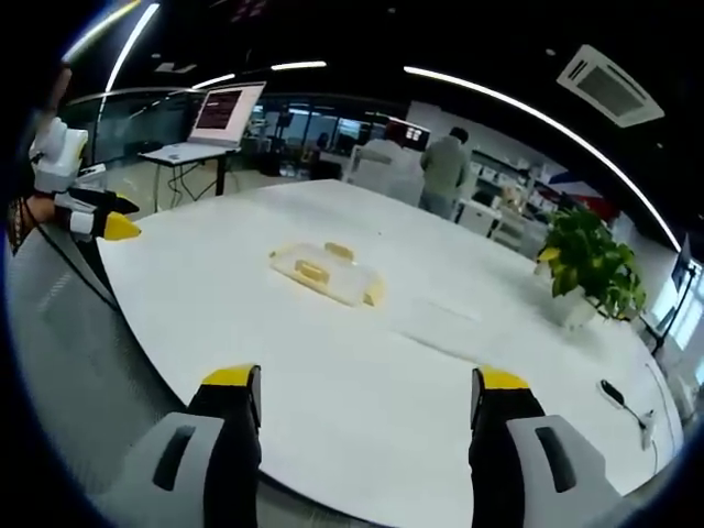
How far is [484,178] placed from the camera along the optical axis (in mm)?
4735

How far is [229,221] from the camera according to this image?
0.490 m

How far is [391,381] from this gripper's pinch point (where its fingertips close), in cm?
14.5

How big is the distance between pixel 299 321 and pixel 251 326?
0.065 meters

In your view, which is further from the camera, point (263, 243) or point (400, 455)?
point (263, 243)

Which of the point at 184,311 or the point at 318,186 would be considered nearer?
the point at 184,311

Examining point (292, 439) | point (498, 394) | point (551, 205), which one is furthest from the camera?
point (551, 205)

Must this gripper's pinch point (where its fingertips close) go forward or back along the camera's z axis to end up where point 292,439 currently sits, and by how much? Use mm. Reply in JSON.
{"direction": "forward", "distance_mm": 32}

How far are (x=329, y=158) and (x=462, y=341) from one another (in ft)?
17.398

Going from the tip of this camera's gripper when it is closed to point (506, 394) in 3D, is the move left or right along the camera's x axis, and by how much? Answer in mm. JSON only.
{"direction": "right", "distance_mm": 51}

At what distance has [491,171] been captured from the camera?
4.629m

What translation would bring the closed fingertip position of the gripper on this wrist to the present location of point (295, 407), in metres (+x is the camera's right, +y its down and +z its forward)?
(-0.075, 0.080, 0.062)

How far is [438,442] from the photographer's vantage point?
0.599 feet

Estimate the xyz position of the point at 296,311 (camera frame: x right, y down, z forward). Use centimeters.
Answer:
(-8.9, 6.1, 30.9)

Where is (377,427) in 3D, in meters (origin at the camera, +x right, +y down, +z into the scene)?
(0.017, 0.158, 0.192)

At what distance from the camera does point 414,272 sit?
0.508 m

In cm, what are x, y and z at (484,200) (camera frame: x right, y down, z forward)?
(294.5, -160.3, 484.3)

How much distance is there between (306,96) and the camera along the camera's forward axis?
4.306m

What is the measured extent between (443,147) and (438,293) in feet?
7.754

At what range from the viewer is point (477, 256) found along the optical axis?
75.4 cm

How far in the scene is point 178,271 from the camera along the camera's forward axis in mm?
294

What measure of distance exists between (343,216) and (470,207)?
103.10 inches

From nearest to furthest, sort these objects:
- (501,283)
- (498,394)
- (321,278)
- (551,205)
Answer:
(498,394) < (321,278) < (501,283) < (551,205)

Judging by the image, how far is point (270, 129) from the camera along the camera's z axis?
14.837 feet

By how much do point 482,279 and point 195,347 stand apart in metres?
0.647

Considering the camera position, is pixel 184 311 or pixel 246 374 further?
pixel 184 311

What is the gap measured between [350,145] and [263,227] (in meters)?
5.073
